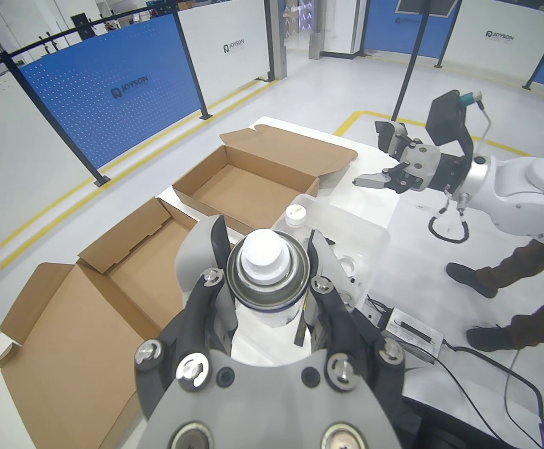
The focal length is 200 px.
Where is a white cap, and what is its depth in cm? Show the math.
Position in the image: (265, 257)
Edges: (265, 229), (265, 285)
Apparent size = 285 - 229 = 56 px
True size ~ 2.7 cm
Depth = focal length * true size / apparent size = 200 * 2.7 / 56 = 9.6 cm
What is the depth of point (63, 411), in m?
0.295
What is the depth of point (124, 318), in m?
0.338
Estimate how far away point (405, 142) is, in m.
0.332
